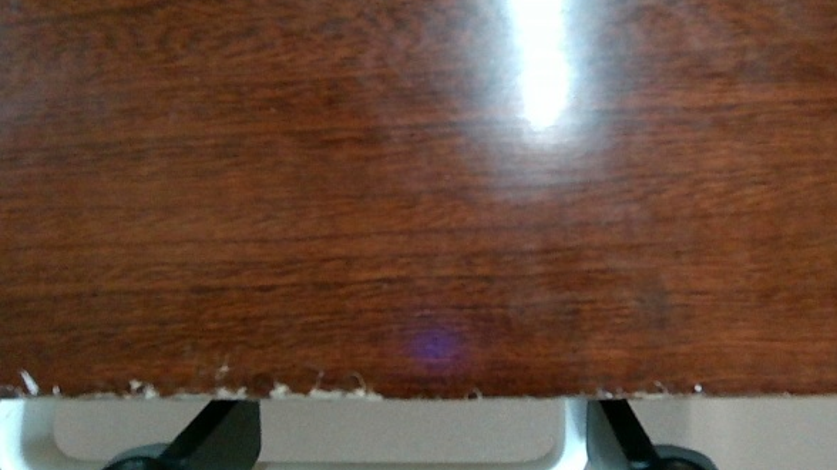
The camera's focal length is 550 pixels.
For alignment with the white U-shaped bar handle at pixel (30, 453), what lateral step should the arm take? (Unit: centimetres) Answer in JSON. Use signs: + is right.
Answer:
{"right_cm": -11.0}
